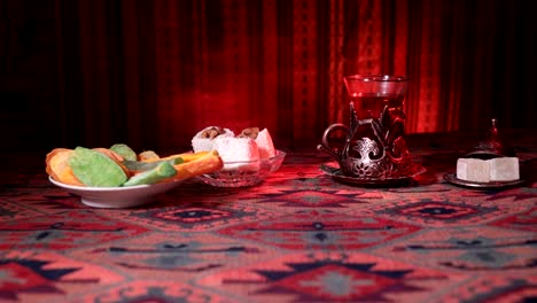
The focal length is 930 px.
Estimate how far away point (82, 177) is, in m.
0.816
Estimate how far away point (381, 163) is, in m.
0.896
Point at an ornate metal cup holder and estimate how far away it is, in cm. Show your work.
Pixel: (372, 149)
Edge pixels: (323, 136), (420, 169)
Span in pixels = √((420 - 323)² + (169 - 136)²) = 102 px
Actual span ≈ 9.9 cm
Depth = focal length · actual span / span in pixels = 930 · 9.9 / 102 = 90.3 cm
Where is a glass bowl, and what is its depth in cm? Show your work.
Pixel: (243, 172)
Edge pixels: (203, 181), (282, 162)
Span in pixels = √((282 - 203)² + (181 - 162)²) = 81 px
Actual span ≈ 7.9 cm
Depth = focal length · actual span / span in pixels = 930 · 7.9 / 81 = 90.7 cm
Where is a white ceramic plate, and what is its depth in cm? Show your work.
Pixel: (117, 194)
Edge pixels: (51, 181), (183, 180)
Span in pixels = √((183 - 51)² + (181 - 180)²) = 132 px
Actual span ≈ 11.7 cm
Depth = focal length · actual span / span in pixels = 930 · 11.7 / 132 = 82.4 cm
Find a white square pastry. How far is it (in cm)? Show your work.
Pixel: (238, 153)
Edge pixels: (213, 144), (258, 162)
Span in pixels = √((258 - 213)² + (162 - 144)²) = 48 px
Actual span ≈ 4.6 cm
Depth = focal length · actual span / span in pixels = 930 · 4.6 / 48 = 89.1 cm
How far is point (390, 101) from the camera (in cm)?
89.4
